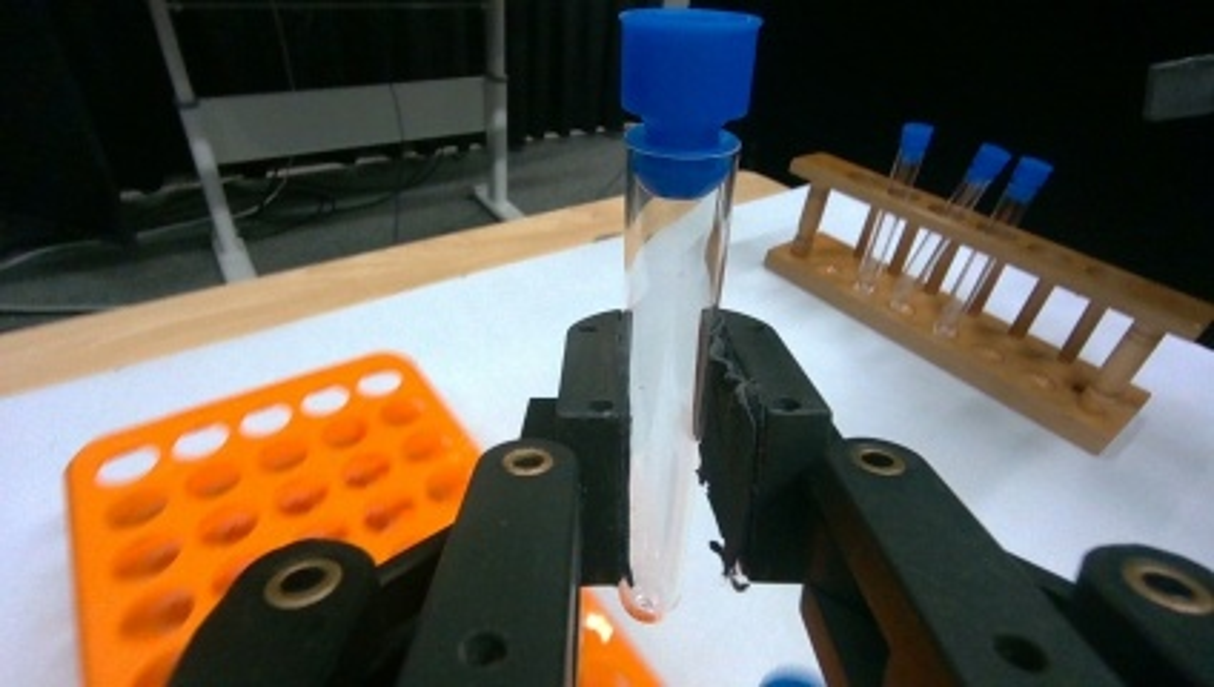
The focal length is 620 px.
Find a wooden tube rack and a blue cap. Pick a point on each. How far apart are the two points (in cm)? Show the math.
Wooden tube rack: at (1080, 399), depth ~ 34.5 cm
Blue cap: at (1029, 176), depth ~ 33.7 cm
Difference in the image plane ~ 12.7 cm
Depth difference = 34.5 - 33.7 = 0.8 cm
Distance = sqrt(difference in the image plane**2 + depth difference**2) = sqrt(12.7**2 + 0.8**2) = 12.7 cm
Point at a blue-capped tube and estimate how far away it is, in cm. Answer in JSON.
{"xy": [989, 164], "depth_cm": 34.7}
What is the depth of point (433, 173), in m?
2.120
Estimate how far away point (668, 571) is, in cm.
10.3
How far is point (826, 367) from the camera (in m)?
0.380
